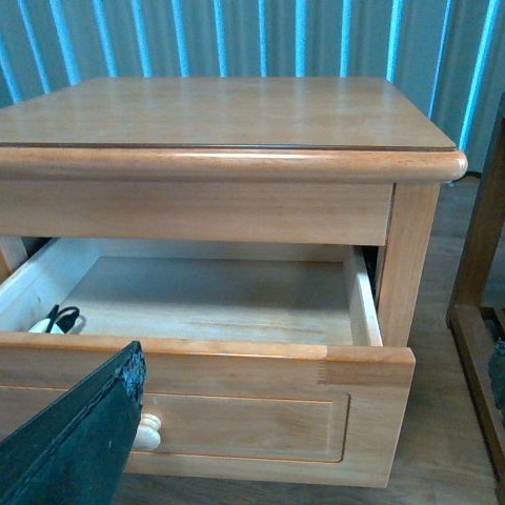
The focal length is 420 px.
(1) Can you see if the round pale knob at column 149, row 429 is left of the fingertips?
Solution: yes
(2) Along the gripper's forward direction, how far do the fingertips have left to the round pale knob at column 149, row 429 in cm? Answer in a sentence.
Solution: Counting only the direction the gripper points, the round pale knob at column 149, row 429 is ahead of the jaw tips by 11.8 cm.
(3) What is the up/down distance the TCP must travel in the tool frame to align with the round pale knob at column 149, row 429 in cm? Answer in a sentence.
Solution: Aligning the fingers with the round pale knob at column 149, row 429, as seen in the wrist camera, takes a vertical move of 18.4 cm down.
